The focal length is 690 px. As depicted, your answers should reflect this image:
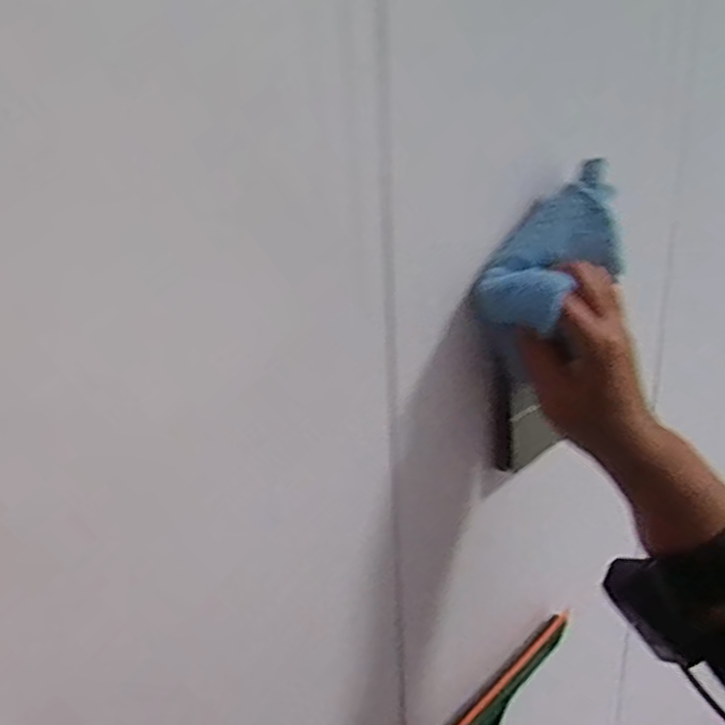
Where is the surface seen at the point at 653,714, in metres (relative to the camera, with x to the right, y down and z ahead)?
(0.323, 0.391, 0.763)

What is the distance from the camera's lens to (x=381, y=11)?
1.079 feet

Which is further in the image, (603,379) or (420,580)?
(420,580)

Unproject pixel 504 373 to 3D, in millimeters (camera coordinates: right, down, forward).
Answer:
(97, 7, 469)

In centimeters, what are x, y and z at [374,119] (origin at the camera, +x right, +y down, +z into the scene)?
(0.6, -12.5, 35.2)

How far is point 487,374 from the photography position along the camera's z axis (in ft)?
1.560

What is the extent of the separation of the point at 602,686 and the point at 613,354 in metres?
0.532

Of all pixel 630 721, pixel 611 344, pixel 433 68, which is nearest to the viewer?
pixel 611 344

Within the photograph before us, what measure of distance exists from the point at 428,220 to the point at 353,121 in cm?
23.8

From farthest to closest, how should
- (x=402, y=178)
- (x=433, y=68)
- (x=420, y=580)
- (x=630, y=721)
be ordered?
(x=630, y=721), (x=402, y=178), (x=420, y=580), (x=433, y=68)

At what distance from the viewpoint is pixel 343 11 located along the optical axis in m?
0.328

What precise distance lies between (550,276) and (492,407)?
0.381 feet

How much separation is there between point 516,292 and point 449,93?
152 millimetres

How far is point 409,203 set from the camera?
58.4cm

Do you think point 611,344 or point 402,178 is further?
point 402,178

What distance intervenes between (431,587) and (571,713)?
409 millimetres

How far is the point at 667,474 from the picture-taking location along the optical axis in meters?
0.418

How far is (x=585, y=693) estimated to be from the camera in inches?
30.90

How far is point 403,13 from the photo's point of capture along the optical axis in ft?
1.454

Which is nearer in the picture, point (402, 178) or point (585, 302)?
point (585, 302)

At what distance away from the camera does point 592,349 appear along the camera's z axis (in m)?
0.413

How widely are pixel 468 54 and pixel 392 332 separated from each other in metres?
0.179

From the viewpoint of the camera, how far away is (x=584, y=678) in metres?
0.784
